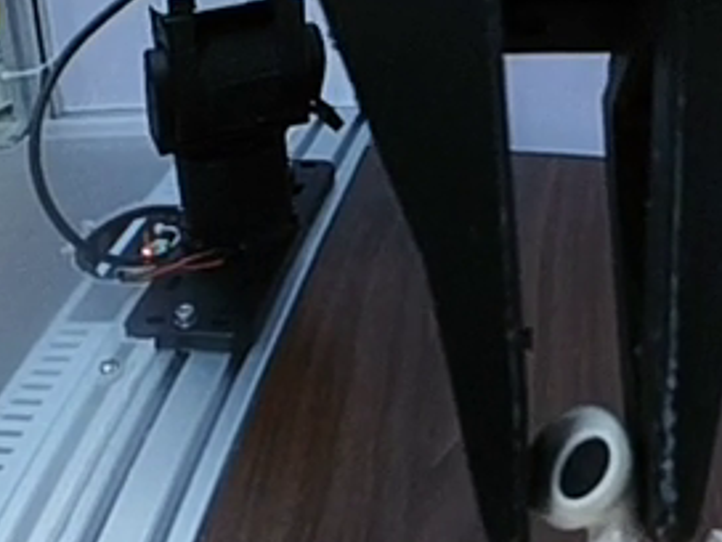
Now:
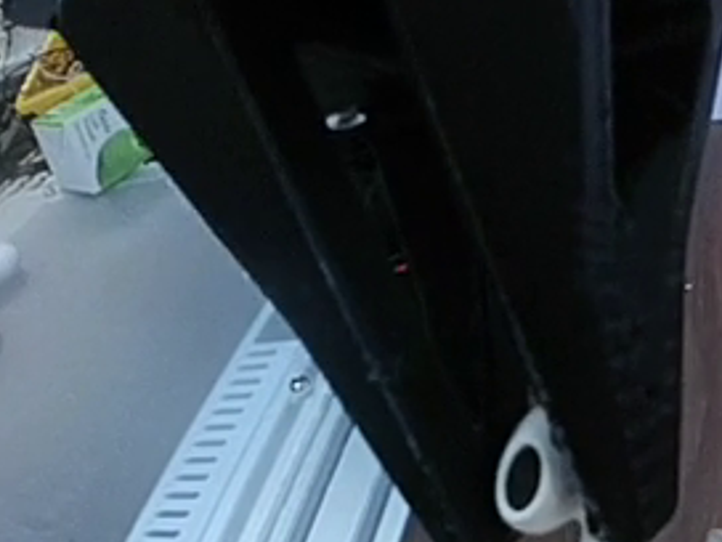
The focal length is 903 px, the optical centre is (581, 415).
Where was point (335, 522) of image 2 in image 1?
[136, 506]
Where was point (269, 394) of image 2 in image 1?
[78, 374]
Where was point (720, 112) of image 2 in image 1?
[539, 146]
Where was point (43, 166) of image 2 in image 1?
out of view
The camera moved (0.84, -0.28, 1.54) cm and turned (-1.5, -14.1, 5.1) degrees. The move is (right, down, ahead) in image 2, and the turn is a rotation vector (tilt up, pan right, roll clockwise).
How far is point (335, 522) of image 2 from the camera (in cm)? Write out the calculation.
Match in image 1: (136, 506)
Lens distortion: too large to triangulate
Estimated depth ≈ 34.4 cm
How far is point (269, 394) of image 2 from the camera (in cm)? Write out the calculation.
Match in image 1: (78, 374)
Lens distortion: too large to triangulate
Estimated depth ≈ 41.3 cm
